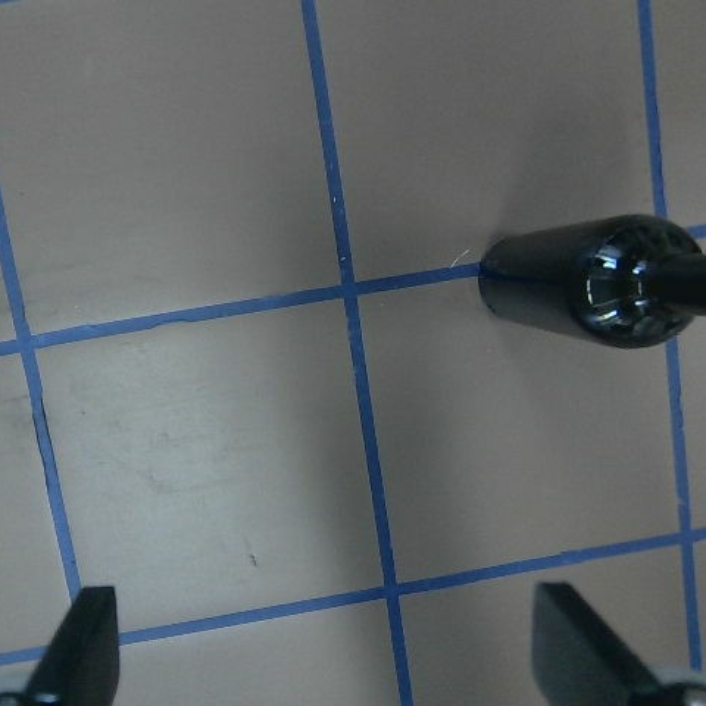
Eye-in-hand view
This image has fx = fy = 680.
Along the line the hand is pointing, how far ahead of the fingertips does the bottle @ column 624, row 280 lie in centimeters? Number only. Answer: 19.2
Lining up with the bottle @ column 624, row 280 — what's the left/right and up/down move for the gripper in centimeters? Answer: 16.8 right, 7.6 up
